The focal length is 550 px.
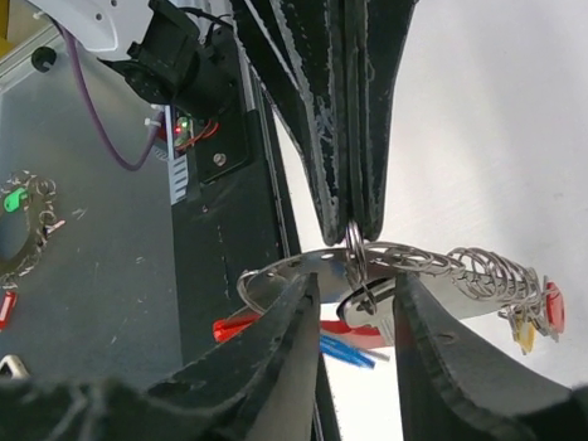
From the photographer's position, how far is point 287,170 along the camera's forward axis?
22.02 inches

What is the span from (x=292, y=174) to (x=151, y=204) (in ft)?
0.628

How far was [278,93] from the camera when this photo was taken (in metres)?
0.163

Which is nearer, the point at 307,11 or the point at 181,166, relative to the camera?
the point at 307,11

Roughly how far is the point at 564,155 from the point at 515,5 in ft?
0.514

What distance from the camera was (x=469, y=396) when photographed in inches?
2.60

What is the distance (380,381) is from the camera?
0.436 metres

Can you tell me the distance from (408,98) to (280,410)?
460 millimetres

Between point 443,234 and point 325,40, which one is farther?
point 443,234

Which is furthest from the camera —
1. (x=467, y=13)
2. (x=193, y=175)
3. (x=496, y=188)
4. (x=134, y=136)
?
(x=134, y=136)

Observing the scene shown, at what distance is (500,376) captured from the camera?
7.6 cm

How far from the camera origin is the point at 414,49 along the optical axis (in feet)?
1.684

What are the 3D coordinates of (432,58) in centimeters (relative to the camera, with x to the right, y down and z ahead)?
(13.1, -15.3, 49.9)

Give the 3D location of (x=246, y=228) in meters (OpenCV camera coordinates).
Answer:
(-0.047, 0.008, 0.561)

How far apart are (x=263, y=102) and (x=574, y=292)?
37.6cm

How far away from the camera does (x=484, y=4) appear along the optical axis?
1.591ft

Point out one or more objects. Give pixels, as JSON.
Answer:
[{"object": "grey curved metal strip", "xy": [295, 265]}]

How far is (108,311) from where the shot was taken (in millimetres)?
640
